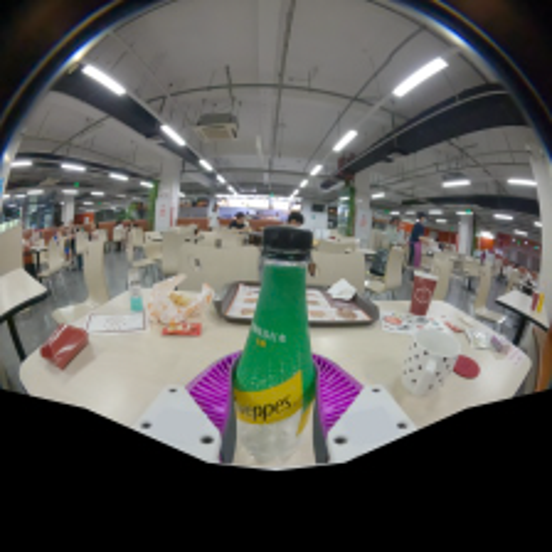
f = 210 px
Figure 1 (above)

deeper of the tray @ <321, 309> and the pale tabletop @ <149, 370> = the tray
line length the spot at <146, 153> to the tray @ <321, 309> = 724cm
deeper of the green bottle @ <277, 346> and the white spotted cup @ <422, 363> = the white spotted cup
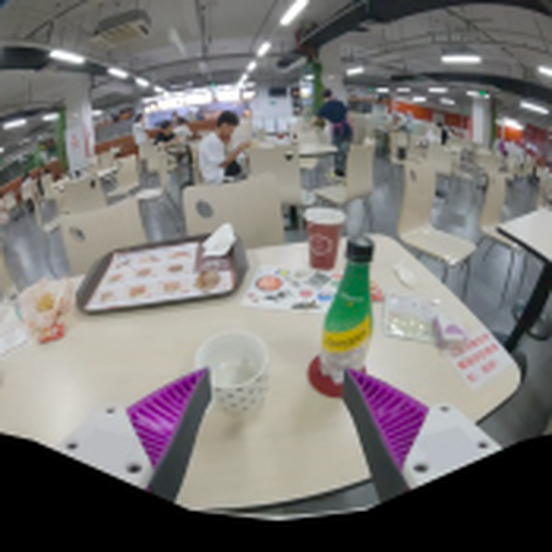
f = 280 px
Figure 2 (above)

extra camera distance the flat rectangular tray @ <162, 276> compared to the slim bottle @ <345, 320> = 31cm
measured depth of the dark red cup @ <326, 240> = 59cm
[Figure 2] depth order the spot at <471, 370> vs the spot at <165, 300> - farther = the spot at <165, 300>
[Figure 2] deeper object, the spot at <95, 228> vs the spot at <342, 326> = the spot at <95, 228>
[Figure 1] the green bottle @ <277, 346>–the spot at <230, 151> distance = 698cm
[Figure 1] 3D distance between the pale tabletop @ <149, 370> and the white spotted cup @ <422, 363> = 40cm
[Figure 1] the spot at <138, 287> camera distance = 45cm
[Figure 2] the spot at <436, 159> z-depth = 295cm
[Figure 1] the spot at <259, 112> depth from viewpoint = 372cm
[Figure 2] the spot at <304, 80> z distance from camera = 584cm
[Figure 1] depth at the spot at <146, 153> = 498cm
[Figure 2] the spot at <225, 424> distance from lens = 32cm
